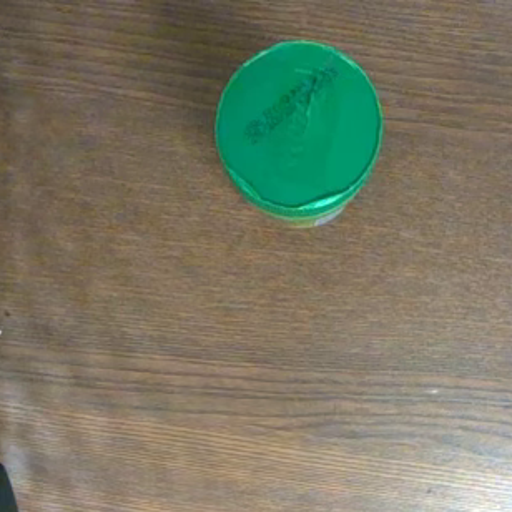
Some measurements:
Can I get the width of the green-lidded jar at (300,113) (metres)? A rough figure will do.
Approximately 0.07 m.
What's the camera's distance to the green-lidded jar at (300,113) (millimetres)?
210 mm.
